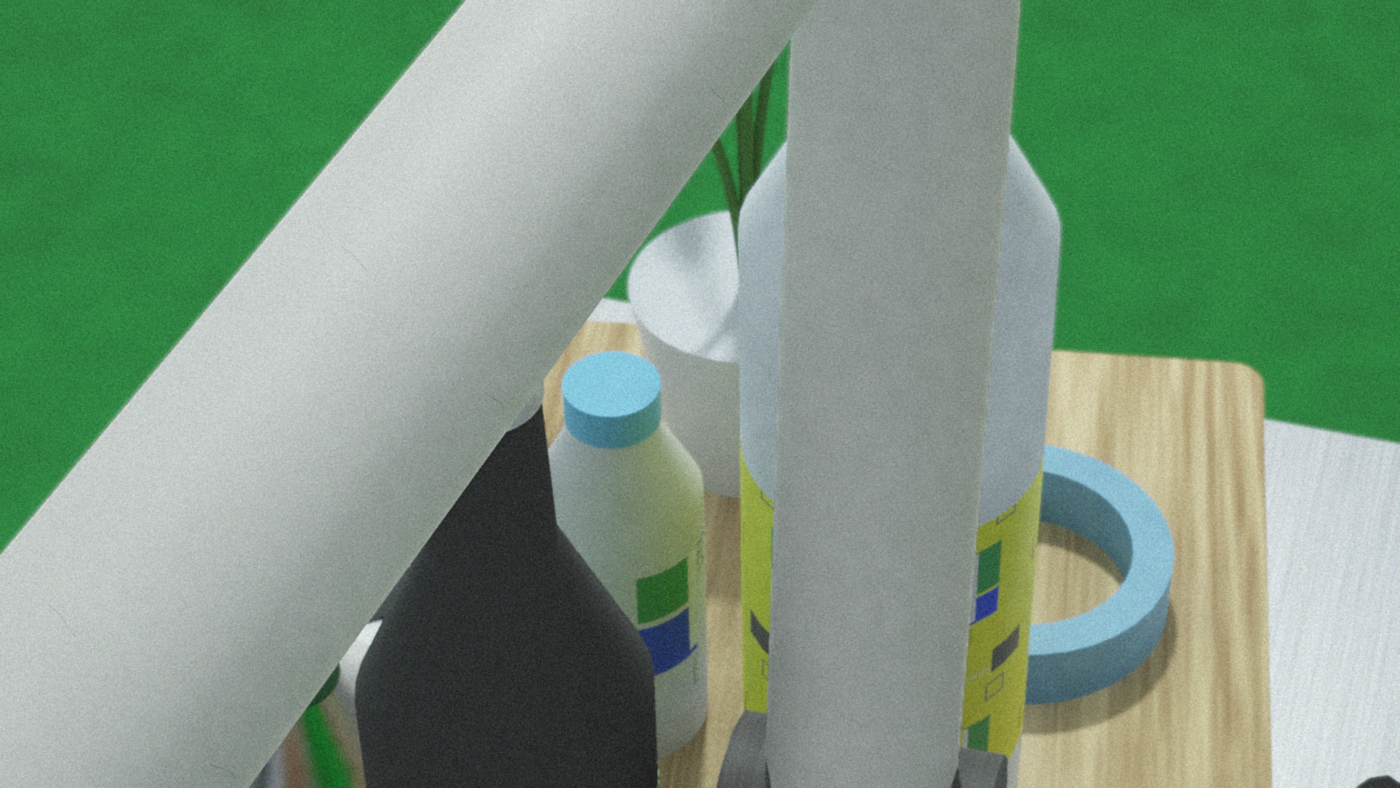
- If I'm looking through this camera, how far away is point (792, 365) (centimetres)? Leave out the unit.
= 68.7
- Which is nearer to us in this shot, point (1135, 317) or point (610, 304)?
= point (610, 304)
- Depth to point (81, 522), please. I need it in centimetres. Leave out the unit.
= 42.4
